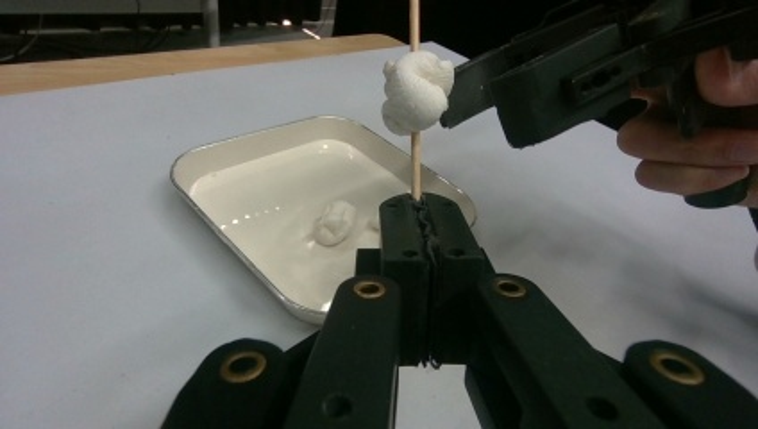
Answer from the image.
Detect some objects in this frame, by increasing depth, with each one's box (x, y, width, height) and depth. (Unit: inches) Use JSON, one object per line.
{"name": "white lump", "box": [313, 200, 43, 47], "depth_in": 8.8}
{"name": "white metal tray", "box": [172, 116, 304, 208], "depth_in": 9.9}

